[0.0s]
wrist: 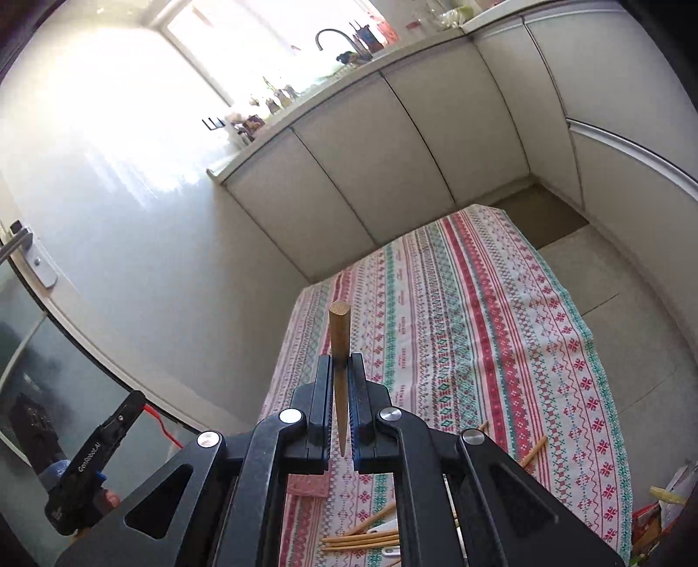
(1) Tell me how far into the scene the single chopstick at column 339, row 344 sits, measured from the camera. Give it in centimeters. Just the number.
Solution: 12.2
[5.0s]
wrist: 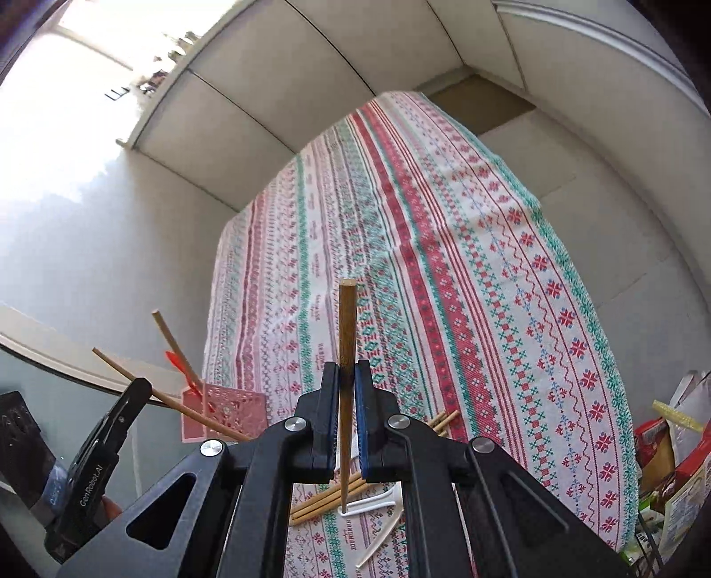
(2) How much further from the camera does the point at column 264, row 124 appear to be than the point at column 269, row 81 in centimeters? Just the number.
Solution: 14.6
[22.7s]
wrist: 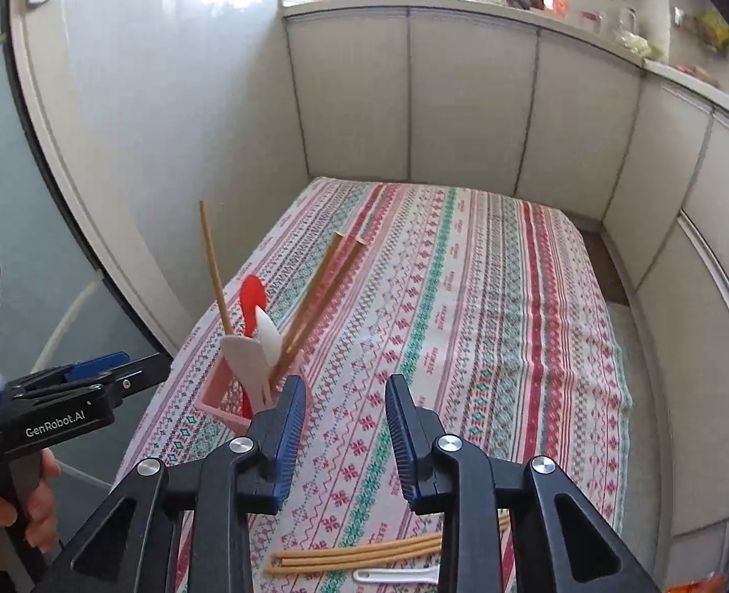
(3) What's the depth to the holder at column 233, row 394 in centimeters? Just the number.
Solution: 27.6
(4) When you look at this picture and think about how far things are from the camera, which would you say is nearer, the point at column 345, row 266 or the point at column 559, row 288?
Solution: point at column 345, row 266
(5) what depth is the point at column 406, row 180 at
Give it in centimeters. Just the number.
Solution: 112.7
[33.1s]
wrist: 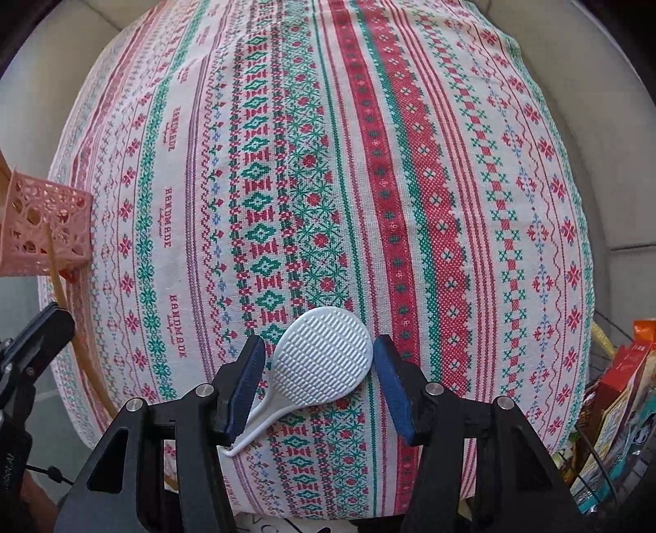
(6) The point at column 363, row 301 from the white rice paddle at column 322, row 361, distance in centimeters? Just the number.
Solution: 3.6
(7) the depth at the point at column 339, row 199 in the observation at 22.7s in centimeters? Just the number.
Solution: 61.8
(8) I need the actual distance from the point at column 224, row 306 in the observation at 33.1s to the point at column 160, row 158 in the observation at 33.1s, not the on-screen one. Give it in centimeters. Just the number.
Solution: 12.2
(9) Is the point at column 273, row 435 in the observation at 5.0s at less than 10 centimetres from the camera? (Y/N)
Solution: Y
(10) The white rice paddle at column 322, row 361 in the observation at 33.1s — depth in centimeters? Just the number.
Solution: 12.1
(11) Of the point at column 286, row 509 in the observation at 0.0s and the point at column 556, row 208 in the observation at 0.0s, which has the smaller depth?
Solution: point at column 286, row 509 in the observation at 0.0s
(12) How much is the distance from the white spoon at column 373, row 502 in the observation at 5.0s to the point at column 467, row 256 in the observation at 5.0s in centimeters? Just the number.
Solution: 26.7
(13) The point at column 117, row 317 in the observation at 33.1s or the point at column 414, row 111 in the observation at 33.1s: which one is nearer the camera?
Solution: point at column 414, row 111 in the observation at 33.1s
